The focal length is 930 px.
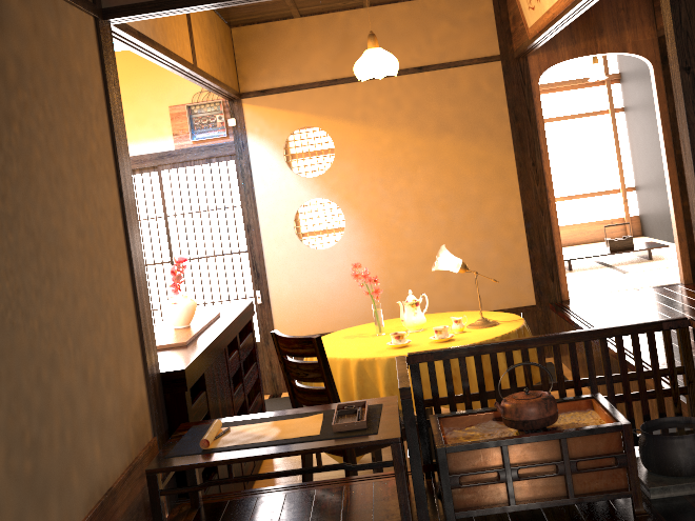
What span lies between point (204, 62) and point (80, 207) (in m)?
3.09

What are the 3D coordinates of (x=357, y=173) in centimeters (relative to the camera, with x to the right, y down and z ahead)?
(8, -72, 761)

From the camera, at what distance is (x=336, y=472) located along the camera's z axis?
550cm

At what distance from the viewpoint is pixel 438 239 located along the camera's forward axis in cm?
764

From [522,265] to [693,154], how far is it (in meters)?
3.98

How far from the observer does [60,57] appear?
10.4ft

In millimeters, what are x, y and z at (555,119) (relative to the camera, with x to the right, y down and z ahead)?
(2615, -1775, 11682)

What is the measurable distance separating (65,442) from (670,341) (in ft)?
7.54

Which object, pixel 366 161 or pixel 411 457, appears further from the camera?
pixel 366 161

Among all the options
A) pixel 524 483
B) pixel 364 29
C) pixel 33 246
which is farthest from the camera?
pixel 364 29

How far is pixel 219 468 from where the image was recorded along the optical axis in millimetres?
4465

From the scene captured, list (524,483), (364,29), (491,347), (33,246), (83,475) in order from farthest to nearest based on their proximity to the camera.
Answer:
(364,29), (491,347), (524,483), (83,475), (33,246)

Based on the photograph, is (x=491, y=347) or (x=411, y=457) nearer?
(x=411, y=457)

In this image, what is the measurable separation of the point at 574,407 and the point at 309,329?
14.4 feet

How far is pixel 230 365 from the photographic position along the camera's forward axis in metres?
5.07

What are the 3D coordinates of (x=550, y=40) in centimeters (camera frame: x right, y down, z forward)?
(164, -178, 747)

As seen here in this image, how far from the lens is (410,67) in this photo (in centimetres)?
752

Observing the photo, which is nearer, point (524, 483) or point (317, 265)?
point (524, 483)

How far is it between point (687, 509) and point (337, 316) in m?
4.75

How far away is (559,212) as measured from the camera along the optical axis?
15935mm

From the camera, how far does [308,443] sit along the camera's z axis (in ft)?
10.8

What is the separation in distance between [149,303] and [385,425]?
116 centimetres

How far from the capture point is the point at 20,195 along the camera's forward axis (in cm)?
267
